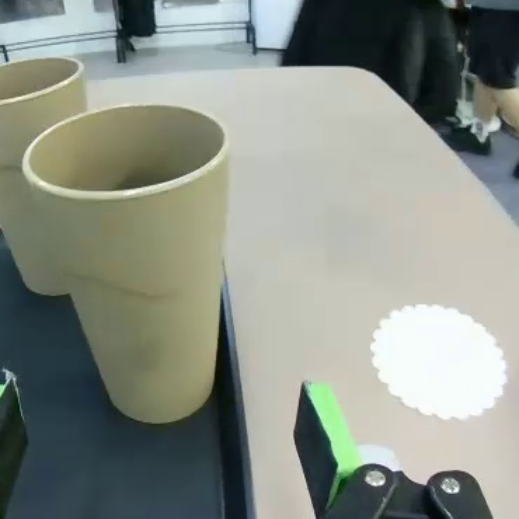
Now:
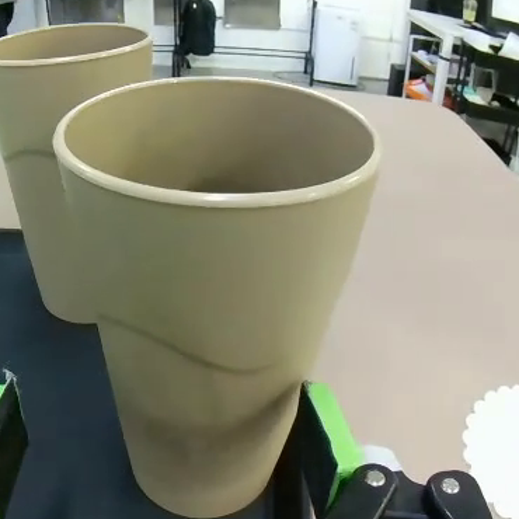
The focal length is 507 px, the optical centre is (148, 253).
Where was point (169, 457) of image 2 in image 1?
[130, 374]
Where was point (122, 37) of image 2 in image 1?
[63, 69]
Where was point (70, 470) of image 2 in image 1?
[64, 405]
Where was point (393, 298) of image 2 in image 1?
[309, 245]
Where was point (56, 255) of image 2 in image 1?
[31, 244]
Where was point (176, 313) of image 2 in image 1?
[112, 265]
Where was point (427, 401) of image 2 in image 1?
[339, 323]
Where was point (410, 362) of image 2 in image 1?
[324, 295]
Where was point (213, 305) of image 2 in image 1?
[133, 257]
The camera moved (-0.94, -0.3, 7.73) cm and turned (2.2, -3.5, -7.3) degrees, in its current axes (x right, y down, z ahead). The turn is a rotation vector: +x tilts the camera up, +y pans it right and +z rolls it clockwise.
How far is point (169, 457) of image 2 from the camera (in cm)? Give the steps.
Same point in image 1: (130, 374)
Lens distortion: too large to triangulate
Depth by eye ≈ 16.7 cm
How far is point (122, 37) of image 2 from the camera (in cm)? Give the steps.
Same point in image 1: (63, 69)
Lens distortion: too large to triangulate
Depth by eye ≈ 24.8 cm
